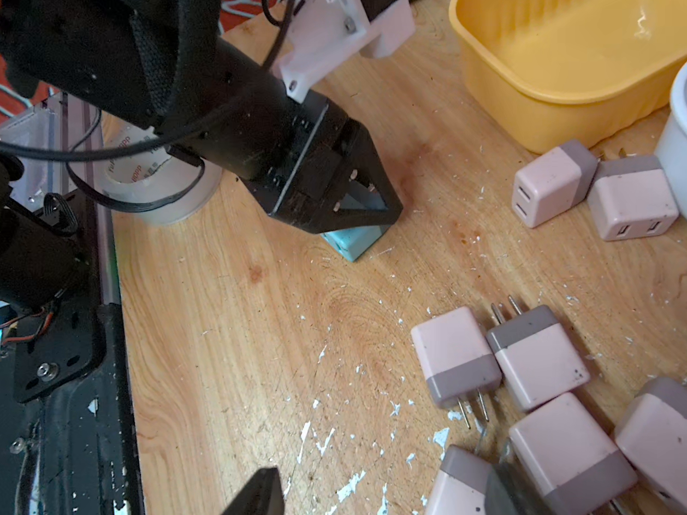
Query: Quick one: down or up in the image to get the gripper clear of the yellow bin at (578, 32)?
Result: down
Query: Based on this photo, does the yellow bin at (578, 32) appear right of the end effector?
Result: Yes
